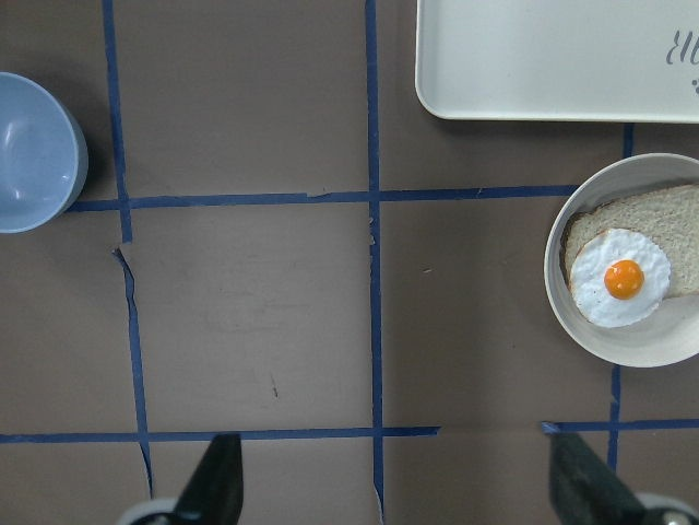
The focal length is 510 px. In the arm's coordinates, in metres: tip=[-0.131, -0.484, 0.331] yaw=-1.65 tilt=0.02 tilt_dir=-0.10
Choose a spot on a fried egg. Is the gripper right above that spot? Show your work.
Fried egg: at (619, 272)
Going straight down, the gripper lands at: (367, 291)
Offset right in the picture ≈ 0.227 m
Offset up in the picture ≈ 0.017 m
Picture right, in the arm's axes = (cos(yaw), sin(yaw)) = (cos(-1.65), sin(-1.65)) = (-0.079, -0.997)
Picture up, in the arm's axes = (-sin(yaw), cos(yaw)) = (0.997, -0.079)
Move = offset right × picture right + offset up × picture up = 0.227 × (-0.079, -0.997) + 0.017 × (0.997, -0.079) = (-0.001, -0.228) m
New position = tip + move = (-0.131, -0.484) + (-0.001, -0.228) = (-0.132, -0.712) m
Distance to move = √((-0.001)² + (-0.228)²) = 0.228 m
Lined up (within 0.02 m)? 0.228 ≥ 0.02, so no
